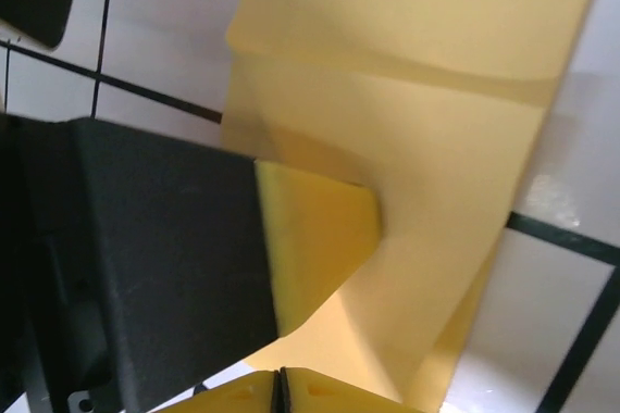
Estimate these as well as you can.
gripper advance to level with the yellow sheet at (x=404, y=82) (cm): 4.5
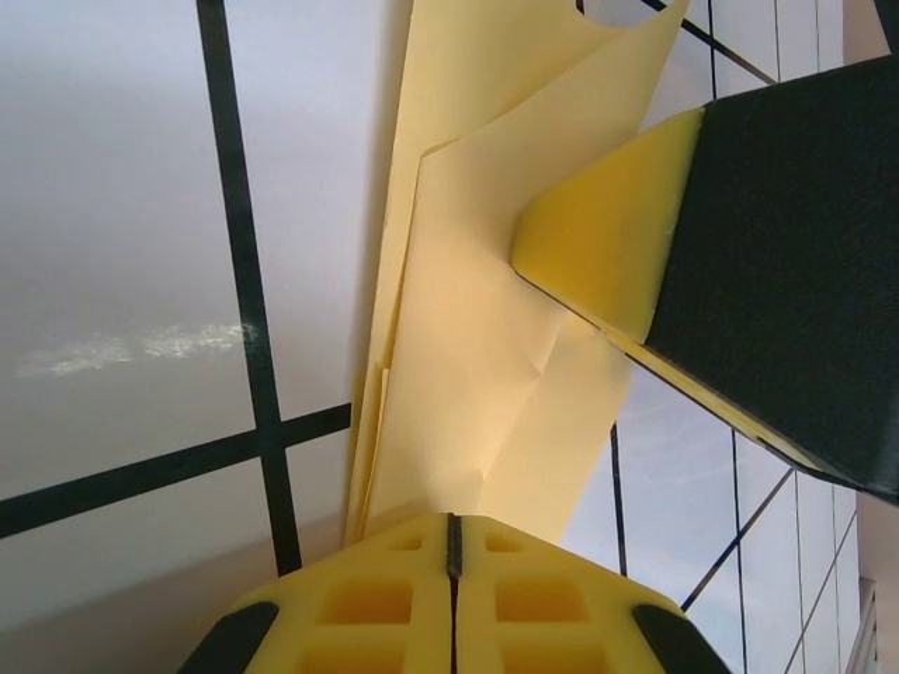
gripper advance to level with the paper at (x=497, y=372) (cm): 3.1
